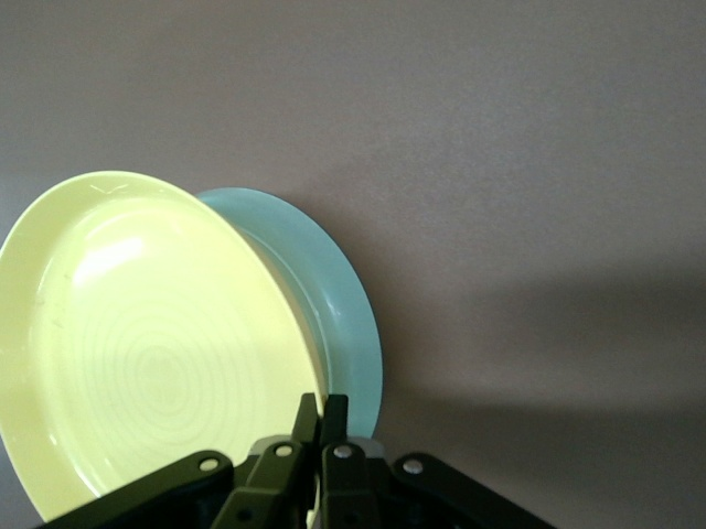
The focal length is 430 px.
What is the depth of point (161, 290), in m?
0.200
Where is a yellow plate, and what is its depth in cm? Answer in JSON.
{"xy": [145, 353], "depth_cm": 21.0}
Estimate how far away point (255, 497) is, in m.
0.093
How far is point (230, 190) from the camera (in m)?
0.236
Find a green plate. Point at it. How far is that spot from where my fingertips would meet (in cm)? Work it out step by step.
Where the fingertips would meet: at (327, 421), depth ≈ 16.4 cm
Green plate: at (343, 320), depth ≈ 20.4 cm
Forward = object depth - fingertip depth = 20.4 - 16.4 = 4.0 cm
Right of the fingertips ≈ 0.5 cm
Down from the fingertips ≈ -3.4 cm
Distance = √(forward² + right² + down²) = √(4.0² + 0.5² + (-3.4)²) = 5.3 cm
